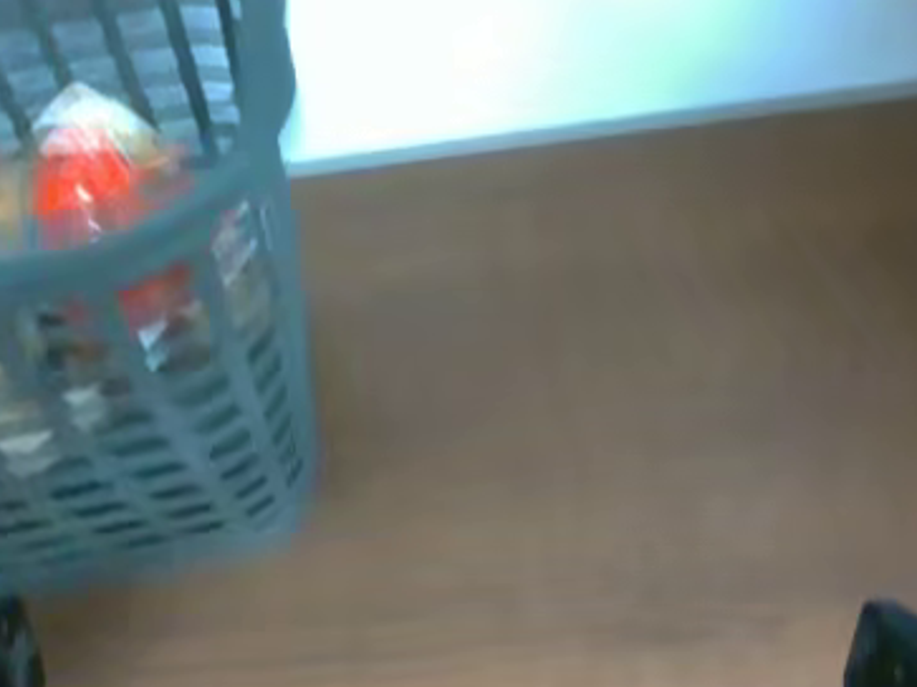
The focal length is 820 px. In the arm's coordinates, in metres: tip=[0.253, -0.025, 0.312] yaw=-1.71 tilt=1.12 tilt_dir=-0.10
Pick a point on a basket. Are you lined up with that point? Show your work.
Basket: at (29, 443)
Spot straight below the gripper: below the picture
Offset right in the picture ≈ -0.171 m
Offset up in the picture ≈ 0.133 m
Picture right, in the arm's axes = (cos(yaw), sin(yaw)) = (cos(-1.71), sin(-1.71)) = (-0.139, -0.990)
Picture up, in the arm's axes = (-sin(yaw), cos(yaw)) = (0.990, -0.139)
Move = offset right × picture right + offset up × picture up = -0.171 × (-0.139, -0.990) + 0.133 × (0.990, -0.139) = (0.155, 0.151) m
New position = tip + move = (0.253, -0.025) + (0.155, 0.151) = (0.408, 0.126) m
Length of the move = √(0.155² + 0.151²) = 0.216 m
Lined up (within 0.02 m)? 0.216 ≥ 0.02, so no
